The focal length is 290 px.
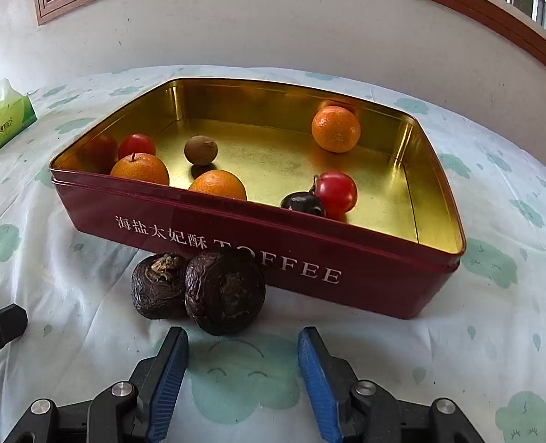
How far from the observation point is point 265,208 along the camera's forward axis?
111mm

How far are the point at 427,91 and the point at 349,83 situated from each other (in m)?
0.235

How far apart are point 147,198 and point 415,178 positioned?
0.193m

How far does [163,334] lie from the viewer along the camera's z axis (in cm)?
11.8

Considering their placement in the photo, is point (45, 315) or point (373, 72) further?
point (373, 72)

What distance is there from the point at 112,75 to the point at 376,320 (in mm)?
621

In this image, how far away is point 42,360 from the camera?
0.313ft

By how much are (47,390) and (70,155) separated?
0.480 ft

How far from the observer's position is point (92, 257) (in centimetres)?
14.7

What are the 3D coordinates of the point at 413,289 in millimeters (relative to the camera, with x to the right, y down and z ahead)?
(66, 29, 118)

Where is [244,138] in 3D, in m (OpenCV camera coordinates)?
(-0.025, -0.078, 0.256)

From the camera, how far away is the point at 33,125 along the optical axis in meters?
0.324

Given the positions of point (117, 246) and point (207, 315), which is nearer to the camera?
point (207, 315)

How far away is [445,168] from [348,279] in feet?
0.734

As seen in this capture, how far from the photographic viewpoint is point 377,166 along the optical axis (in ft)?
0.796

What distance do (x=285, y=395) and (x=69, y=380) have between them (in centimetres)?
10.2

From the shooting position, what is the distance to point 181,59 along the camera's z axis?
588 mm

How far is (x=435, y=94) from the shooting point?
1.675ft

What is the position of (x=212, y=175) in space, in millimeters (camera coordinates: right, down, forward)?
(-33, -26, 155)

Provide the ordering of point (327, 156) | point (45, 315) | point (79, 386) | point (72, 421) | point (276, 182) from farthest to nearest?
point (327, 156)
point (276, 182)
point (45, 315)
point (79, 386)
point (72, 421)

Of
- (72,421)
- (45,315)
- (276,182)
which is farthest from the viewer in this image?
(276,182)

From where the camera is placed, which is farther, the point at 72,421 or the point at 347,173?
the point at 347,173

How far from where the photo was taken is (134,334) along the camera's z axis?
11.6cm
